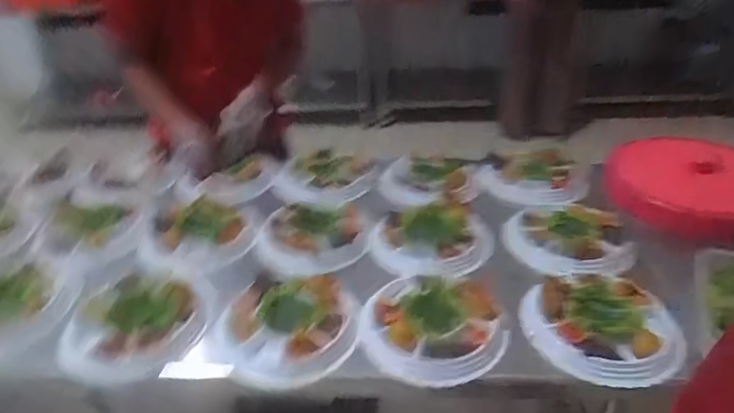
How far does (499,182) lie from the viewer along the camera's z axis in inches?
46.26

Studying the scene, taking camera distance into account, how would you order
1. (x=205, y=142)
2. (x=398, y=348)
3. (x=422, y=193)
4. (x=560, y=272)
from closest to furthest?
(x=398, y=348) < (x=560, y=272) < (x=422, y=193) < (x=205, y=142)

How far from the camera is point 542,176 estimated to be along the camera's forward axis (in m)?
1.280

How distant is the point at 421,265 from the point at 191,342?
42.0cm

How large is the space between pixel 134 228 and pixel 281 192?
13.71 inches

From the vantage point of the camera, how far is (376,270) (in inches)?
37.66

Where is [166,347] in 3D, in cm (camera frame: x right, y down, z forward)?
(-31.7, 22.3, 81.0)

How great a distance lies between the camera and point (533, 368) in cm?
75.3

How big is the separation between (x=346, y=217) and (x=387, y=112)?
6.089ft

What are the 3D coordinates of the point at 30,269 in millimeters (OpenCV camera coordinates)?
(-631, 118, 961)

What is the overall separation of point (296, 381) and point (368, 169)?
0.602m

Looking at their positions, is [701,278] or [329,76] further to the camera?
[329,76]

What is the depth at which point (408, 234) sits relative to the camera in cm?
100.8

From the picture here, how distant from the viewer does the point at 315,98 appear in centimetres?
278.6

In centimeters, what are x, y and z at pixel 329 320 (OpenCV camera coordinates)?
(-6.0, 18.4, 82.7)

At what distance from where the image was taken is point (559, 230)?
101.1cm

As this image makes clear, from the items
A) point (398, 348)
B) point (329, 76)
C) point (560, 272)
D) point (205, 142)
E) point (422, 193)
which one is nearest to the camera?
point (398, 348)

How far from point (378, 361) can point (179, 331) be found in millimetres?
324

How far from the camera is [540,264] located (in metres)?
0.968

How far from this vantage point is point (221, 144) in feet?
4.270

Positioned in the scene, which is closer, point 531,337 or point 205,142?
point 531,337

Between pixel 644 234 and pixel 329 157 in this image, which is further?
pixel 329 157

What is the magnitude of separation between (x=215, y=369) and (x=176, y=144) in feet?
2.380
